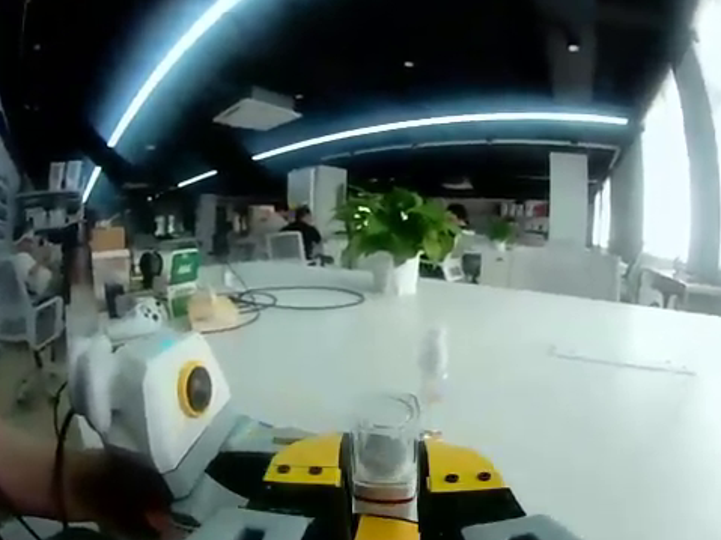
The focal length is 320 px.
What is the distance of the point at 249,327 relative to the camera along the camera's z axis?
23.87 inches

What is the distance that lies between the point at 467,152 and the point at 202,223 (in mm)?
4702

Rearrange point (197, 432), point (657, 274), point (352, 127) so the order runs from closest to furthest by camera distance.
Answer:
1. point (197, 432)
2. point (657, 274)
3. point (352, 127)

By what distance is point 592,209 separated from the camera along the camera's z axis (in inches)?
169.57

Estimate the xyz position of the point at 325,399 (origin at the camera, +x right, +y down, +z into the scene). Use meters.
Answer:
(-0.041, 0.145, 0.339)

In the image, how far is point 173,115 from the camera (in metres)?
3.33

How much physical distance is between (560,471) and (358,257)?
2.540 ft

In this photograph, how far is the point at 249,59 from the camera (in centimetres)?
253.0

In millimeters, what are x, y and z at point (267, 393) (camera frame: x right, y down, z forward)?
(-114, 144, 348)

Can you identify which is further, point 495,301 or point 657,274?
point 657,274

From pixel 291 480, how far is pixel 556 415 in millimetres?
332

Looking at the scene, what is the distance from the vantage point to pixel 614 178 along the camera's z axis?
12.129 ft

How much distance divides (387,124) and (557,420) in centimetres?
419.4

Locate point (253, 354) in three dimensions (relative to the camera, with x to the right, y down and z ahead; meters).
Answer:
(-0.170, 0.129, 0.469)

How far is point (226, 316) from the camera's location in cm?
59.5

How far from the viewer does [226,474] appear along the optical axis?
0.13m

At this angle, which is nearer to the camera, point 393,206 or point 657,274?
point 393,206

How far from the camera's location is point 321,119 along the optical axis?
3.91 meters

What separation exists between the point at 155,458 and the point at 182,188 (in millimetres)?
6175

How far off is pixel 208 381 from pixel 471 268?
316.5cm

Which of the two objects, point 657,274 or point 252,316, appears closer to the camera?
point 252,316

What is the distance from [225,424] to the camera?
156 mm

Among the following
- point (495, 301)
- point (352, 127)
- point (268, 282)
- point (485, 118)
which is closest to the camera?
point (495, 301)
